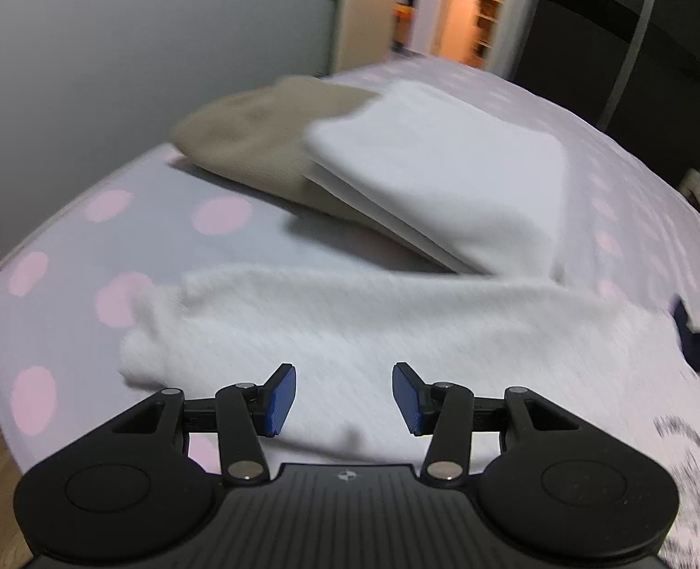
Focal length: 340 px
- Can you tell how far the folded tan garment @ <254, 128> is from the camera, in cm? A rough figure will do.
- 43 cm or so.
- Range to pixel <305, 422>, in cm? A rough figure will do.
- Pixel <305, 422> sits about 25 cm away.
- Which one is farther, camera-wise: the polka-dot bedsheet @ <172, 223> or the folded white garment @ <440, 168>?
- Farther: the polka-dot bedsheet
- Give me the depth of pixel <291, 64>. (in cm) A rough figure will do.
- Somewhere near 153 cm.
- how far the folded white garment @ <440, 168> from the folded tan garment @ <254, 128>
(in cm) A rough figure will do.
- About 28 cm apart.
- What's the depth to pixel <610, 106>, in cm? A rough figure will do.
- The camera is 146 cm from pixel <610, 106>.
